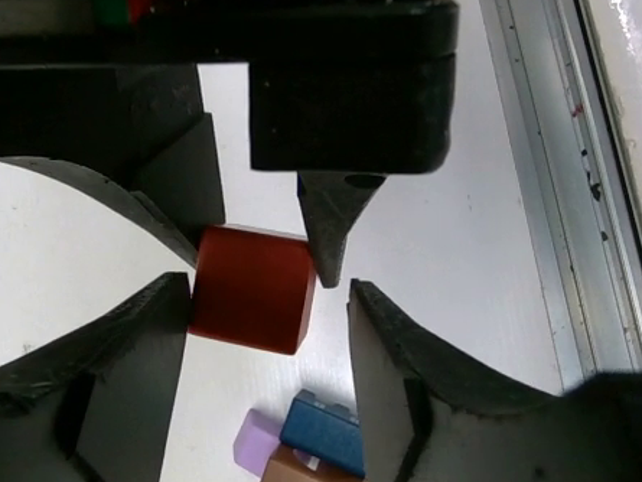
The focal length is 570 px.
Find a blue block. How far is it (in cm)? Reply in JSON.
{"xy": [323, 430], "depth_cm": 35.7}
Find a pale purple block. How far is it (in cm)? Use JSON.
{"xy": [256, 442], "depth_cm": 37.0}
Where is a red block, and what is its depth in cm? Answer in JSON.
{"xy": [256, 276], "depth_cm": 14.8}
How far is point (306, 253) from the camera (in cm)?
14.6
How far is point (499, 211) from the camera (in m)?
0.370
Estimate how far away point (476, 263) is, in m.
0.370
